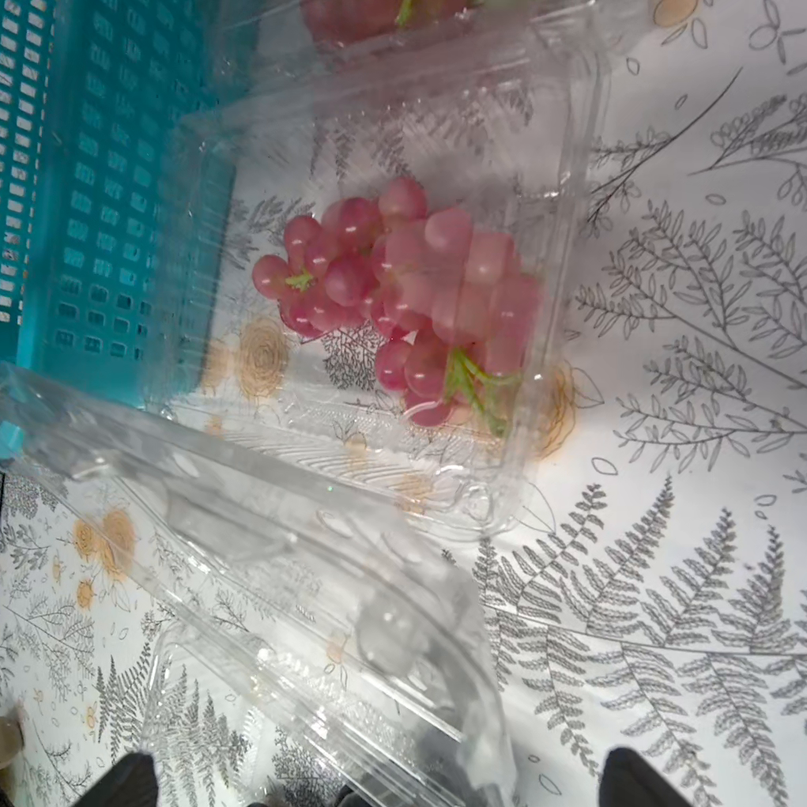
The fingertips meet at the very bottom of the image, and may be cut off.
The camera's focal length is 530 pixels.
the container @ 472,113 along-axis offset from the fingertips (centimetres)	19.1
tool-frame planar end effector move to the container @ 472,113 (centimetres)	3.9 right; 11.5 up
